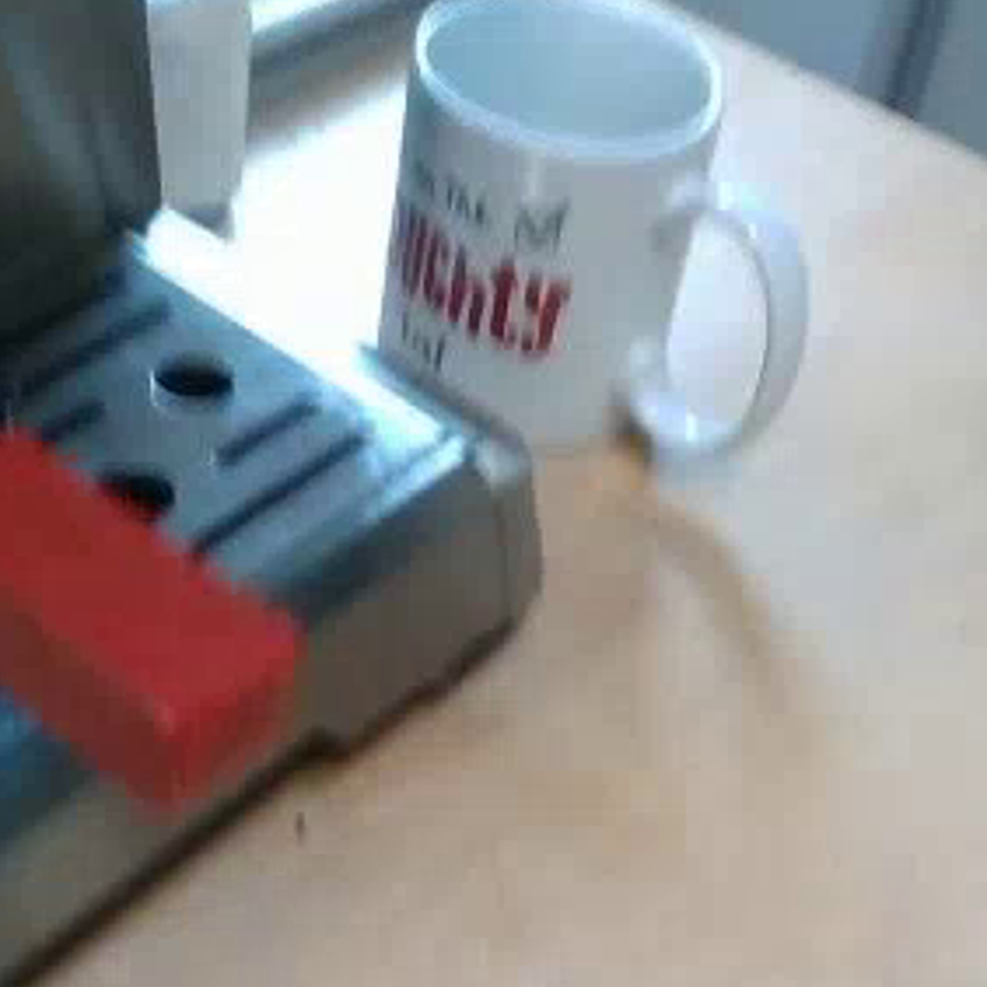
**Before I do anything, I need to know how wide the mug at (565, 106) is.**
4.0 in wide.

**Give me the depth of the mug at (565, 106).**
I'd say 23.1 in.

